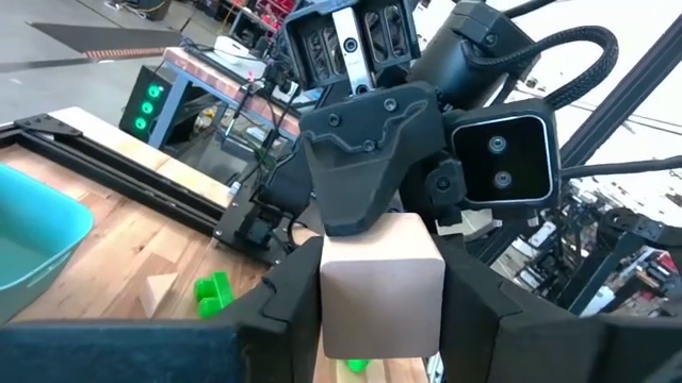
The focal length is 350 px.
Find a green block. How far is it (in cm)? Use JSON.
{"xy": [214, 296], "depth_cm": 43.7}
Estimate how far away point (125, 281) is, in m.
0.412
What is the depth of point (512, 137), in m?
0.153
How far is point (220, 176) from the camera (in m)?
2.204
